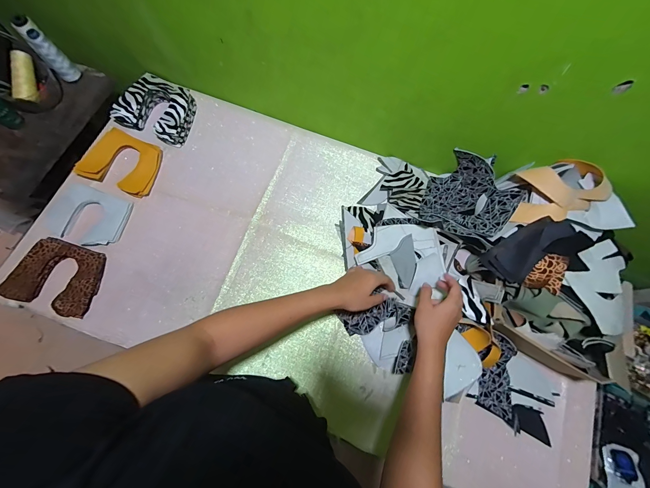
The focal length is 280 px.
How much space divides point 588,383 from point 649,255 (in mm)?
393

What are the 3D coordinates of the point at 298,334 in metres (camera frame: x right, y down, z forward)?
(-0.054, 0.184, 0.571)

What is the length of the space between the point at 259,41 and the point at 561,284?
69.7cm

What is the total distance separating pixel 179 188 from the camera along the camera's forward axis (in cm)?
66.1

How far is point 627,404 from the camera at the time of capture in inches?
24.40

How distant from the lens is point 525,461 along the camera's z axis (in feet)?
1.688

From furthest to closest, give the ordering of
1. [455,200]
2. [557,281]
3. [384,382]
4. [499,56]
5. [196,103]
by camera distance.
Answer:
[196,103], [455,200], [384,382], [557,281], [499,56]

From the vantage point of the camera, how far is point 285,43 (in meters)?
0.523

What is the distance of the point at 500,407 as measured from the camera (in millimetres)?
529

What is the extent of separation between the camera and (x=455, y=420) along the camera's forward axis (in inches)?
21.44

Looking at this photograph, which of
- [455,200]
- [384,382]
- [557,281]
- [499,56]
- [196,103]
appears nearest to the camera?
[499,56]

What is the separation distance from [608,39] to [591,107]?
0.356 ft

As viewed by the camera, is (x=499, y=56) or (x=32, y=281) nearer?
(x=499, y=56)

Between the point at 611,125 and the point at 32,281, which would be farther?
the point at 32,281

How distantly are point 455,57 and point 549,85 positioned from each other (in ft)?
0.470

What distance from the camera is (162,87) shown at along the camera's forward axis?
2.208ft

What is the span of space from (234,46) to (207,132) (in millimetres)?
209

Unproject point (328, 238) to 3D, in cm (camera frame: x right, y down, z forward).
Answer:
(0.8, -1.2, 63.0)

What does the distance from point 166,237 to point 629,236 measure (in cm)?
107.3

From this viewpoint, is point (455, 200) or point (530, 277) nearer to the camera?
point (530, 277)

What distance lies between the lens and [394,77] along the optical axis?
508 millimetres

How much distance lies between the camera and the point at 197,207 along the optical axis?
64.6 centimetres

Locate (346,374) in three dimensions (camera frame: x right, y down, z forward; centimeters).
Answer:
(4.2, 25.7, 55.2)
